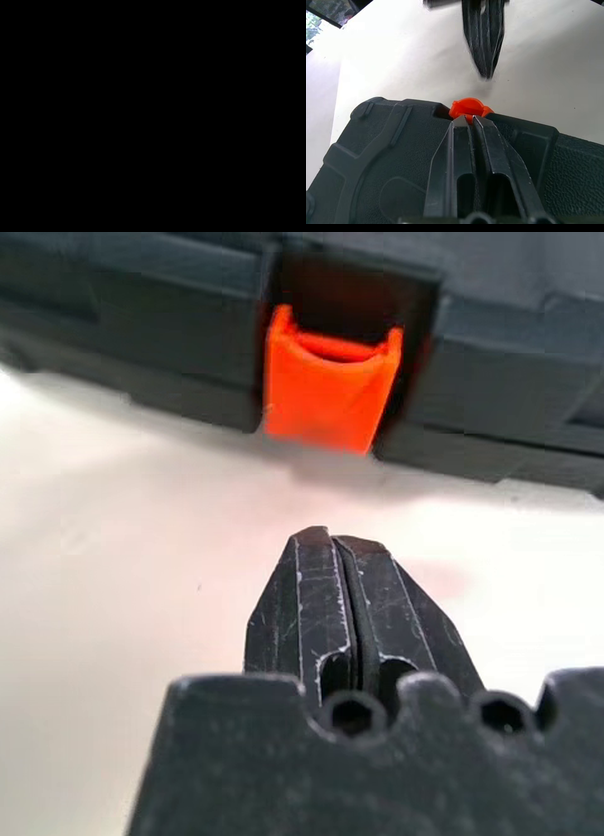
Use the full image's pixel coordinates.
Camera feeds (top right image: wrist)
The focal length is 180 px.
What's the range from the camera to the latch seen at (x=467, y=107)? 5.0 inches or so.
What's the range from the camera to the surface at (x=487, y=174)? 2.4 inches or so.
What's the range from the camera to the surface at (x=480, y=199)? 2.5 inches or so.
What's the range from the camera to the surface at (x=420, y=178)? 4.2 inches or so.
